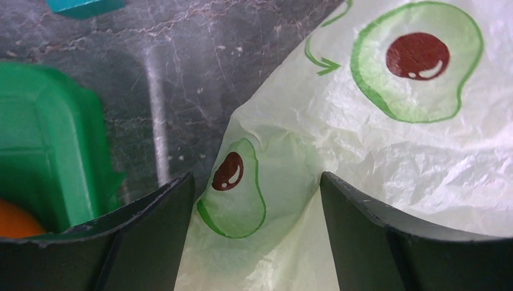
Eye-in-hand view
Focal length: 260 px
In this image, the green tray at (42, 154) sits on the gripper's left.
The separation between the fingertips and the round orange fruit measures 0.124 metres.
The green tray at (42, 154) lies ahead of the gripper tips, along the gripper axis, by 0.012 metres.
